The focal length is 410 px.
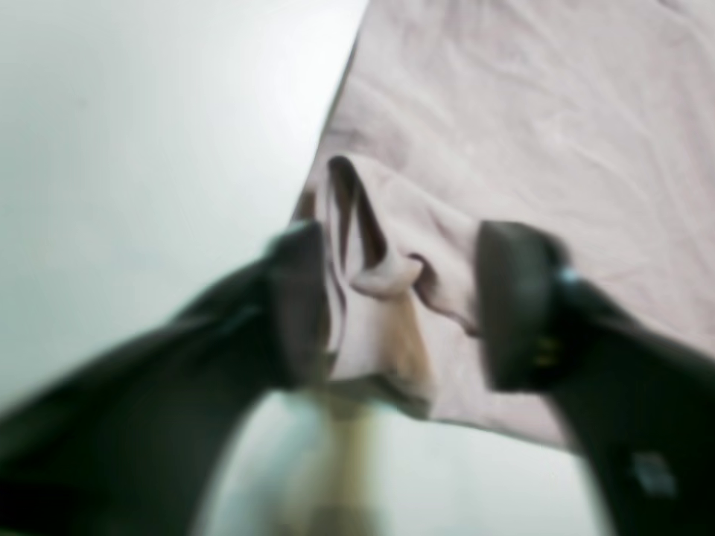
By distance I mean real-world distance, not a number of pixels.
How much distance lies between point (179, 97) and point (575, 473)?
0.823 feet

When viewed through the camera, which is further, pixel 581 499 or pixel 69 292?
pixel 581 499

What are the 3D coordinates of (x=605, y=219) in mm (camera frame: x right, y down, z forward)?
(124, -24, 189)

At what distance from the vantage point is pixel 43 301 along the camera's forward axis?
14.1cm

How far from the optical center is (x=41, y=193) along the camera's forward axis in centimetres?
13.9

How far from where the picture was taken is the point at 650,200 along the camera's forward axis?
196mm

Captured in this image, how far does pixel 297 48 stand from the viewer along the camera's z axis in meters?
0.155

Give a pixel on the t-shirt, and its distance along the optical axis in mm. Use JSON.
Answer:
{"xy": [590, 150], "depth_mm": 187}

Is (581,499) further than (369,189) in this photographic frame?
Yes

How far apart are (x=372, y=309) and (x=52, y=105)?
12.2 cm

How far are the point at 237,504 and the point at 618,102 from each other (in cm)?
25.3

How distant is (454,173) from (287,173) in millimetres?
66

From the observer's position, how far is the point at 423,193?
0.520 feet

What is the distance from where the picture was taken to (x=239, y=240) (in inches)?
6.08

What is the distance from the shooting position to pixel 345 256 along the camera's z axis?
151 mm

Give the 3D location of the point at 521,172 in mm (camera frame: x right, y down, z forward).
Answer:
(74, -43, 175)

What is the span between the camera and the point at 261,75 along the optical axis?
0.153 metres
